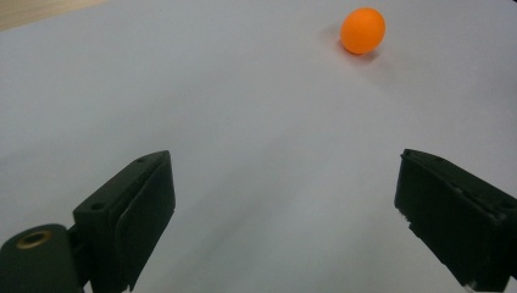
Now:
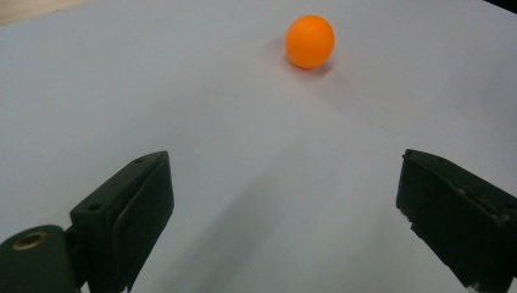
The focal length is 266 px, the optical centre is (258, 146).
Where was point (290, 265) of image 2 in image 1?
[347, 204]
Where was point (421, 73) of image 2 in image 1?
[455, 66]
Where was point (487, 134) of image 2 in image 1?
[511, 121]
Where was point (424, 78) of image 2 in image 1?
[458, 70]
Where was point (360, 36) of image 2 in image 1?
[402, 29]
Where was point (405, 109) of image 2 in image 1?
[440, 95]
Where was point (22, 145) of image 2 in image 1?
[134, 98]
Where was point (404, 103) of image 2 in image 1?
[439, 89]
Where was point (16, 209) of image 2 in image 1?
[138, 144]
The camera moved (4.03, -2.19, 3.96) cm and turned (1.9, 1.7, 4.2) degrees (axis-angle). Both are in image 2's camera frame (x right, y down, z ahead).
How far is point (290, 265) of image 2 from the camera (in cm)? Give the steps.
In image 1: (347, 204)
Lens distortion: small
With the camera's turn undone = (347, 204) rotated by (-1.9, -1.7, -4.2) degrees = (343, 206)
Disparity in y = 206 - 265 = -59 px
Pixels from centre = 206 - 146 = 60 px
Depth = (focal length * move down - pixels from centre * move ahead) / disparity = (266 * (-2.19) - 60 * 3.96) / (-59) = (-582.54 - 237.6) / (-59) = -820.14 / (-59) = 13.9 cm
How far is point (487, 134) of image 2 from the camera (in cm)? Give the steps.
In image 1: (511, 121)
Lens distortion: small
With the camera's turn undone = (511, 121) rotated by (-1.9, -1.7, -4.2) degrees = (493, 113)
Disparity in y = 113 - 134 = -21 px
Pixels from centre = 113 - 146 = -33 px
Depth = (focal length * move down - pixels from centre * move ahead) / disparity = (266 * (-2.19) - (-33) * 3.96) / (-21) = (-582.54 - (-130.68)) / (-21) = -451.86 / (-21) = 21.5 cm
